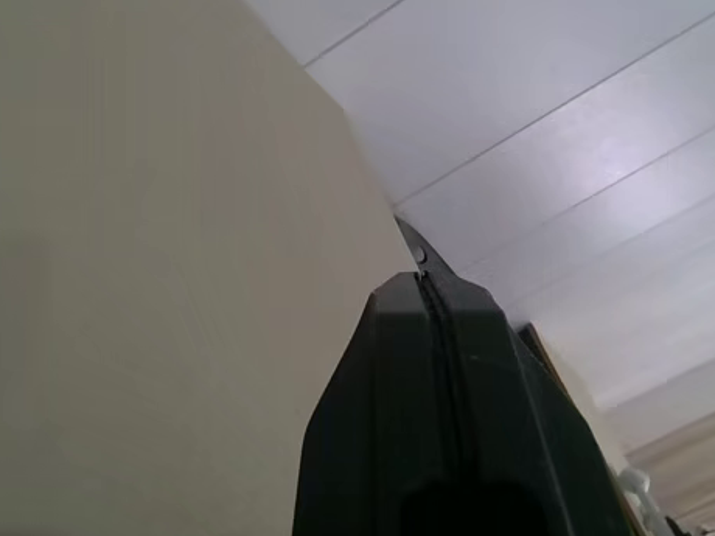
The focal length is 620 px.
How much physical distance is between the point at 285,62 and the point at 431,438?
2.222ft

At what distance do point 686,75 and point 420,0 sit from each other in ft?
1.533

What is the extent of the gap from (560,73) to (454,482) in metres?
0.893

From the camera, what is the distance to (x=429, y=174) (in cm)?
95.0

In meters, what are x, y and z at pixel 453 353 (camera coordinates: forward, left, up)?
(0.069, -0.011, -0.010)

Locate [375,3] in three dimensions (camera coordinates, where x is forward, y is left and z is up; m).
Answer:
(0.704, -0.020, 0.310)

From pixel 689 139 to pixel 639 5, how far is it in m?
0.325

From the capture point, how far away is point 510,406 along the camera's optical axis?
64 millimetres

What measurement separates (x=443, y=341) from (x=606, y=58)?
90.7 centimetres

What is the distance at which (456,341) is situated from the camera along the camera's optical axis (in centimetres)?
7.0

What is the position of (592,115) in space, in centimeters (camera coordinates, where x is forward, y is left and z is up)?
(93.4, -36.4, 23.6)

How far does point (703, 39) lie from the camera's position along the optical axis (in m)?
0.865

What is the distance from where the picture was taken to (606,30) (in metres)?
0.821

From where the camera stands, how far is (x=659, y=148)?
1.036m

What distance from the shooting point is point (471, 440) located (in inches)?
2.41

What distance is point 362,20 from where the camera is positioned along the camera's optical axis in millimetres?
718

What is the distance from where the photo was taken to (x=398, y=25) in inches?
28.99
